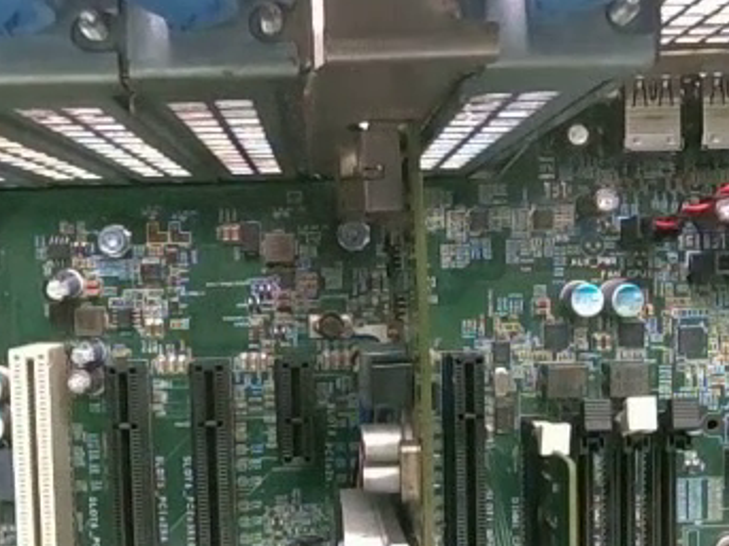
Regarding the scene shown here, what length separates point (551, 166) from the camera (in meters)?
0.21

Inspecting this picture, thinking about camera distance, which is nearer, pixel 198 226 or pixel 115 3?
pixel 115 3

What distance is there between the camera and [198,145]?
145 millimetres

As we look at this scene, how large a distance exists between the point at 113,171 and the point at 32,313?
50mm

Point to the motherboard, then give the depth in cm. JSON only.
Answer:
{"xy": [676, 334], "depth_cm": 20.9}

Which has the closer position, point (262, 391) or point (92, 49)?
point (92, 49)

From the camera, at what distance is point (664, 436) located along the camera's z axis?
20.0 cm

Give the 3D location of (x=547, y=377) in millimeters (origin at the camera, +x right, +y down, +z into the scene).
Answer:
(44, 25, 205)

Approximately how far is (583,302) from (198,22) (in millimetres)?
137

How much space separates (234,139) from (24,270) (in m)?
0.09

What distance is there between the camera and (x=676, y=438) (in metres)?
0.20

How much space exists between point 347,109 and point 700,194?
121mm

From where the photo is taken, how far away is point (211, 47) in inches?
3.76

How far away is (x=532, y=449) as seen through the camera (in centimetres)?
20.0

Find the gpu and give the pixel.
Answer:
[385,485]

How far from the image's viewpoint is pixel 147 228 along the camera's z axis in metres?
0.20

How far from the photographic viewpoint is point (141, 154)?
155 mm

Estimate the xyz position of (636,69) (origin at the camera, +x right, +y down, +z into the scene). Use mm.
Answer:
(32, -24, 100)

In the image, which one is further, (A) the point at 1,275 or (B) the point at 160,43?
(A) the point at 1,275
